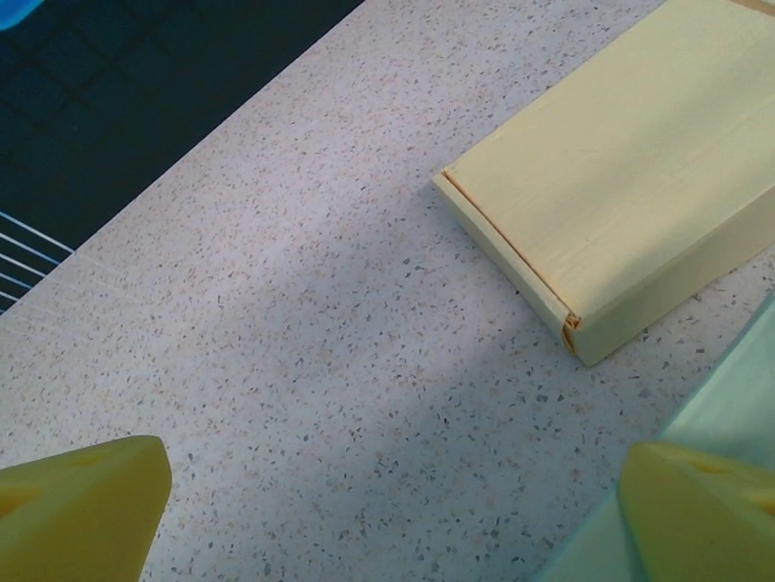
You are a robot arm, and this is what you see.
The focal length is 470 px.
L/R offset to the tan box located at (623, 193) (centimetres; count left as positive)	-9
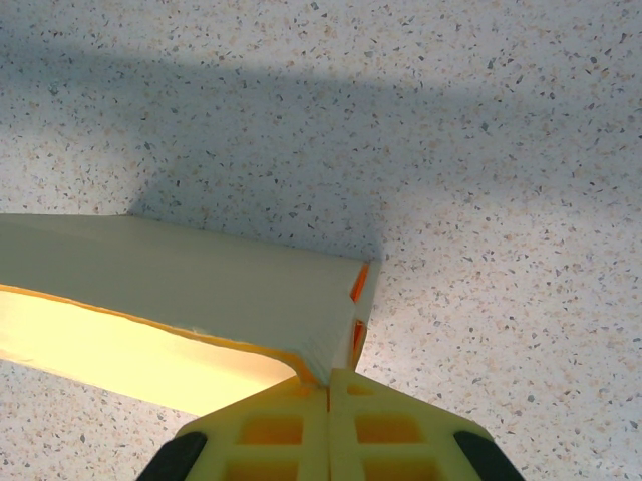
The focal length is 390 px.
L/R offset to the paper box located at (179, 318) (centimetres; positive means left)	+4
